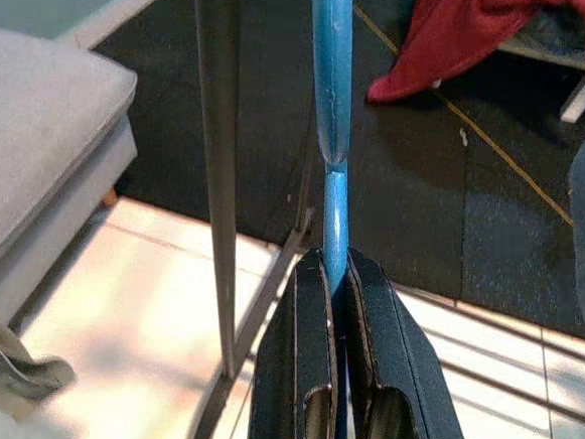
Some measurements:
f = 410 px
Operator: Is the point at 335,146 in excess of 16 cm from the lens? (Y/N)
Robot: N
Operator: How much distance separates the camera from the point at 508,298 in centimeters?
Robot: 83.1
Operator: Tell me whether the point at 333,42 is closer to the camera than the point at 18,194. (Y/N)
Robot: Y
